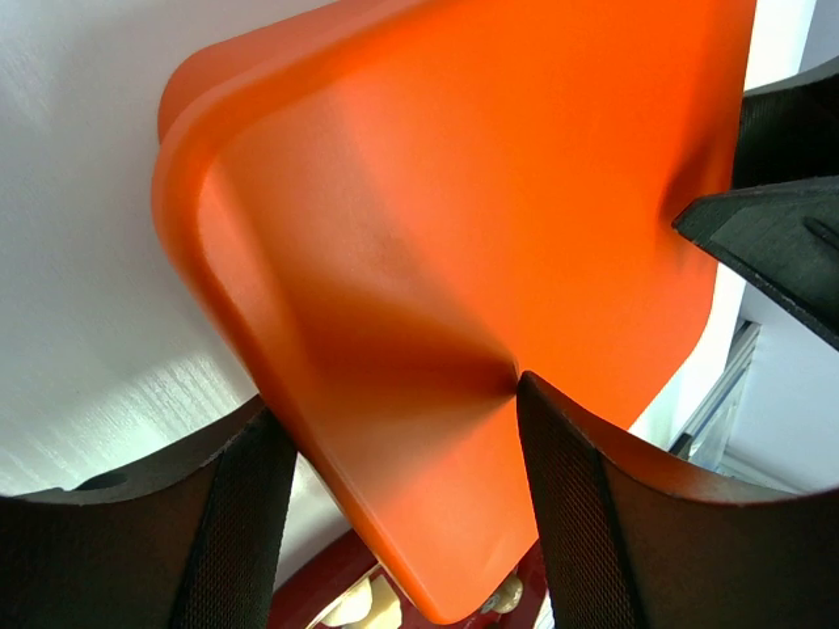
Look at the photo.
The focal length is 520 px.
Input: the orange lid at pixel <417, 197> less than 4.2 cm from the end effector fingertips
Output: no
